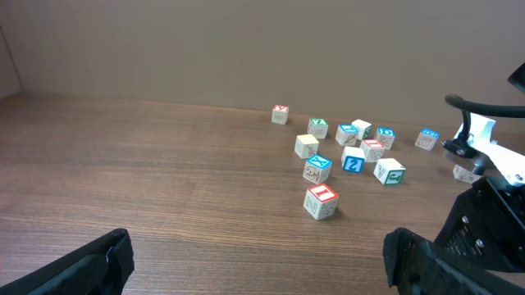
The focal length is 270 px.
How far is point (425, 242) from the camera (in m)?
0.08
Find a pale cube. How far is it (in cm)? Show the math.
Position in the image: (321, 197)
Edges: (308, 188), (333, 213)
Size in pixels = sqrt((333 - 308)^2 + (213 - 188)^2) = 35 px
Actual size ≈ 4.6 cm
Distance = focal length * actual size / size in pixels = 270 * 4.6 / 35 = 35.5 cm
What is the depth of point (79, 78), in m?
0.59
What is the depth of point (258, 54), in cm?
56.0
